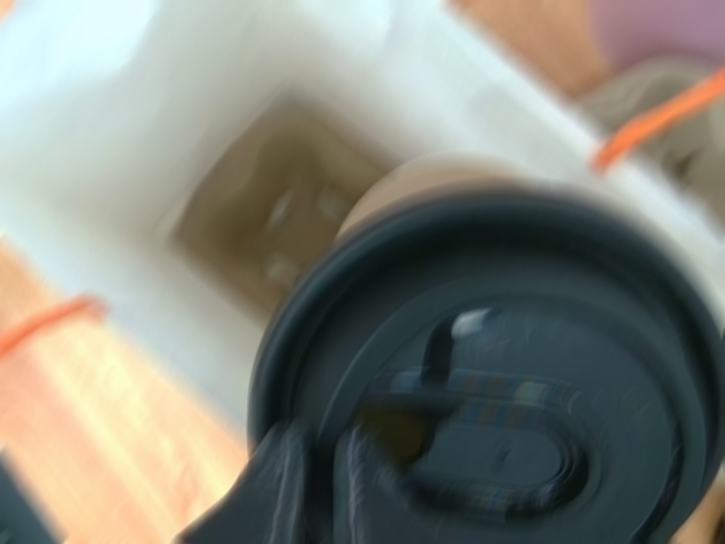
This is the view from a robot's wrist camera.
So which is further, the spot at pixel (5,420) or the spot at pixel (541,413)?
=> spot at pixel (5,420)
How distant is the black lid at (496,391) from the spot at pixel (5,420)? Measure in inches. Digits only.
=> 16.8
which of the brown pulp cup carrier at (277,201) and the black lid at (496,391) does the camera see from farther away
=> brown pulp cup carrier
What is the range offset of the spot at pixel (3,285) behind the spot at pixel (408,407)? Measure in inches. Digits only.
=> 14.0
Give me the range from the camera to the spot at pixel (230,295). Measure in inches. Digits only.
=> 17.9
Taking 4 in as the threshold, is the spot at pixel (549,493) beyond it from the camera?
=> Yes.
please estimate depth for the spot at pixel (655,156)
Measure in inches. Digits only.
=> 18.6
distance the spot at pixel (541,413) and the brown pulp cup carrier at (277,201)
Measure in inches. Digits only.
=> 14.3
